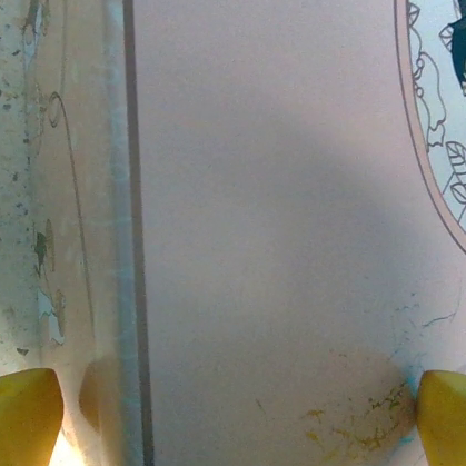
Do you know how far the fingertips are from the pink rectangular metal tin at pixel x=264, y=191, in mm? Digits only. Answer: 46
